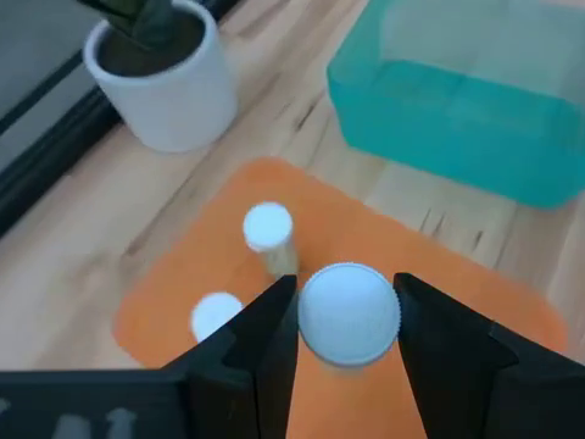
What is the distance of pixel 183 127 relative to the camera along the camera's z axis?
12.06 inches

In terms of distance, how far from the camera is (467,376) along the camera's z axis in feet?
0.21

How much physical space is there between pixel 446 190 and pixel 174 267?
0.20 meters

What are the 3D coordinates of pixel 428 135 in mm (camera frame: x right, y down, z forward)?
(89, -55, 255)

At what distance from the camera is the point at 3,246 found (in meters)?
0.31

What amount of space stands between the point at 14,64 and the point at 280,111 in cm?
191.2

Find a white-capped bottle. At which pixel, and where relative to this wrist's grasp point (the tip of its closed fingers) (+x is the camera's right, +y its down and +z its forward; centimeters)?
[346,312], offset (-0.2, 0.2, -1.5)

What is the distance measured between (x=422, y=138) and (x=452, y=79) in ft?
0.36

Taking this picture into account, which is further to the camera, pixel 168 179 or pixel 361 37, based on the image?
pixel 168 179

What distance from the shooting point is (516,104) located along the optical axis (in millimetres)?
312

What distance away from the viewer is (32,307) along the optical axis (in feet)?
0.92

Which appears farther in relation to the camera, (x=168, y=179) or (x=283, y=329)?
(x=168, y=179)

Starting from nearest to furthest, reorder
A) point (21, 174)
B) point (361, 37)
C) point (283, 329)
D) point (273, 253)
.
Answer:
1. point (283, 329)
2. point (273, 253)
3. point (361, 37)
4. point (21, 174)

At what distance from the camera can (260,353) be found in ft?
0.21

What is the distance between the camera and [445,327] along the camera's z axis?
0.07m

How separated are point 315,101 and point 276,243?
0.18 metres

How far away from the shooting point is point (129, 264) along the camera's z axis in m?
0.29

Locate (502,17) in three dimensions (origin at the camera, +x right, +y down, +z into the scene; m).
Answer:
(0.156, -0.150, 0.285)
